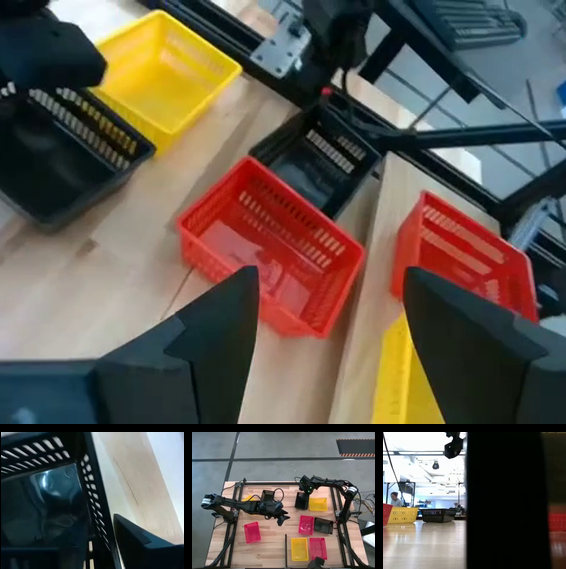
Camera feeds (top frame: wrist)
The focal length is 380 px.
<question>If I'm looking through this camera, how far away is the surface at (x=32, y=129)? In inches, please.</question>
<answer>13.9</answer>
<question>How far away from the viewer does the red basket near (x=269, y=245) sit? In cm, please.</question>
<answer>39.8</answer>
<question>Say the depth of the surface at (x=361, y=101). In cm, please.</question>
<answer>62.2</answer>
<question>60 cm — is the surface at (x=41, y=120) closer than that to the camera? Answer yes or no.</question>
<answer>yes</answer>
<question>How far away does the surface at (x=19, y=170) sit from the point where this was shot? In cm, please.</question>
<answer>32.8</answer>
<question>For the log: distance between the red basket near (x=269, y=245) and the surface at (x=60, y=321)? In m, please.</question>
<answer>0.193</answer>
